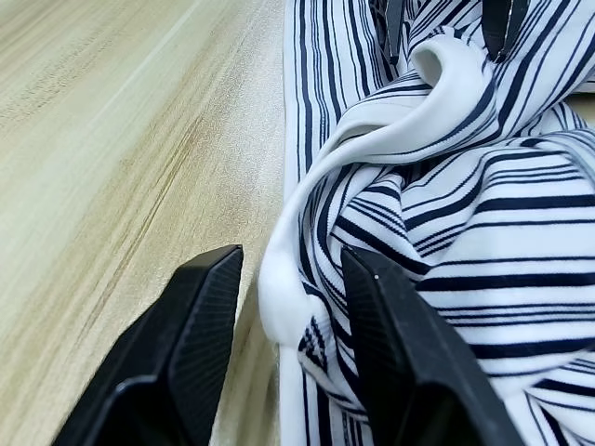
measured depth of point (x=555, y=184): 95 millimetres
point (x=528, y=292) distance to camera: 78 millimetres
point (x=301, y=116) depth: 156 millimetres
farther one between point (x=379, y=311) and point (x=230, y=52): point (x=230, y=52)
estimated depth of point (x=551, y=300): 77 millimetres
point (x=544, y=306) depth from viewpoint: 77 millimetres
